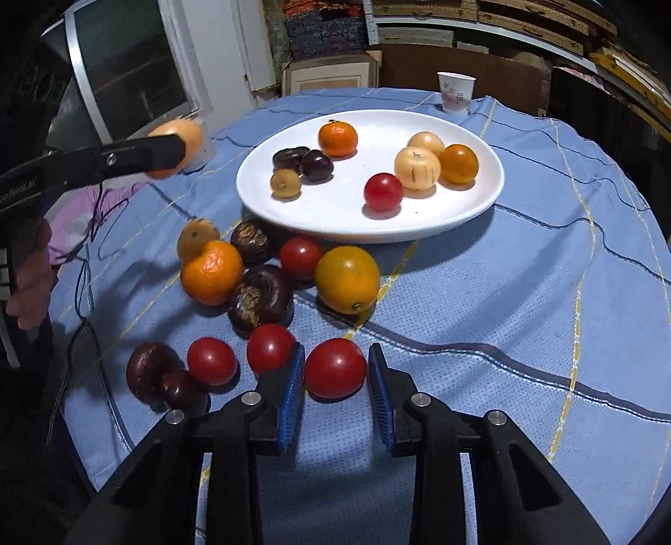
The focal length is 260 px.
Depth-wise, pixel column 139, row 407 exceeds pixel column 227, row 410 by 2 inches.
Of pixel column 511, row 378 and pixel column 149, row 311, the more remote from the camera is pixel column 149, row 311.
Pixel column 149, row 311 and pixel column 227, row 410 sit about 7 inches from each other.
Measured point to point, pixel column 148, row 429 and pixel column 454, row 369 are 8 inches apart.
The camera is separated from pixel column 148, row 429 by 5 inches.
